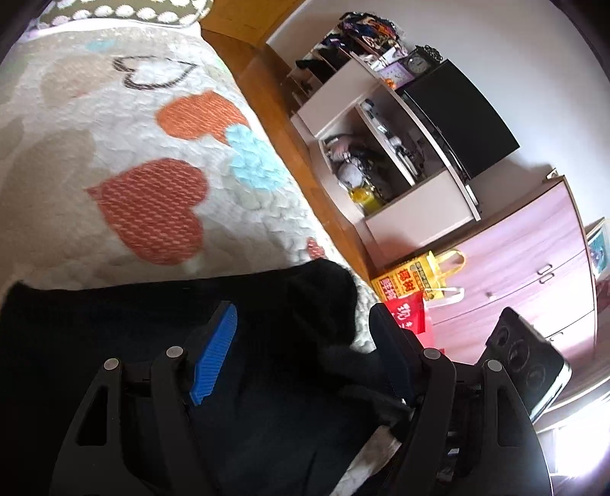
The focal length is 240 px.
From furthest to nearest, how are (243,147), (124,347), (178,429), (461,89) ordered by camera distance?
1. (461,89)
2. (243,147)
3. (124,347)
4. (178,429)

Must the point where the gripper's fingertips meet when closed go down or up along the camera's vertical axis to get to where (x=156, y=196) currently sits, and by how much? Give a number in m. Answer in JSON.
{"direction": "up", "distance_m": 0.074}

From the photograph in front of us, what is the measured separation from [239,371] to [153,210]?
12.4 centimetres

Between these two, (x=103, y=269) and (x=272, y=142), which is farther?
(x=272, y=142)

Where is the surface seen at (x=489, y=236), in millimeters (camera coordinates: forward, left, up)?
(979, -1015, 70)

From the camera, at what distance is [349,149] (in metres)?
1.37

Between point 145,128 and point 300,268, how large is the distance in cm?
19.3

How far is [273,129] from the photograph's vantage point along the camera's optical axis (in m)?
1.32

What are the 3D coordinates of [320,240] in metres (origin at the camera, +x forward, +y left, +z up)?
(0.274, -0.022, 0.011)

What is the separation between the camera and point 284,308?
0.563 ft

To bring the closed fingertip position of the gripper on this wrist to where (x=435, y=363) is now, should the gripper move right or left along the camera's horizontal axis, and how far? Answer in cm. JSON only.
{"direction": "right", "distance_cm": 4.8}

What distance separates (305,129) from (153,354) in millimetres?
1623

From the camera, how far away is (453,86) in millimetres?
1010

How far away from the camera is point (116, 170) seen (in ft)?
0.42

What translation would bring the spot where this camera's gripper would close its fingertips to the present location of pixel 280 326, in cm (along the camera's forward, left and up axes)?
(3.2, 1.5, -2.0)

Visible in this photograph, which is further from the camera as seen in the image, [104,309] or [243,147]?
[243,147]

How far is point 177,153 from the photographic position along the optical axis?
170 millimetres

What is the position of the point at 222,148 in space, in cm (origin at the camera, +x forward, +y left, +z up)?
(20.7, 7.8, 9.8)

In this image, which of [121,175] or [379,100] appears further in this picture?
[379,100]

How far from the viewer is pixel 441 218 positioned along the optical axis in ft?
3.47

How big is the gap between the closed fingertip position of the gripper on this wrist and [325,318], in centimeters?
3.7

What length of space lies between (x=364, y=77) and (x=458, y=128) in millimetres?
670

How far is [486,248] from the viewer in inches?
39.37

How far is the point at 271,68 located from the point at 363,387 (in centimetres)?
262.3

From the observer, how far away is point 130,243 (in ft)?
0.40

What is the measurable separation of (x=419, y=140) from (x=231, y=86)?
1.51 metres

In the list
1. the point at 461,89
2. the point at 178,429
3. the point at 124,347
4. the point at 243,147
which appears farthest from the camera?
the point at 461,89
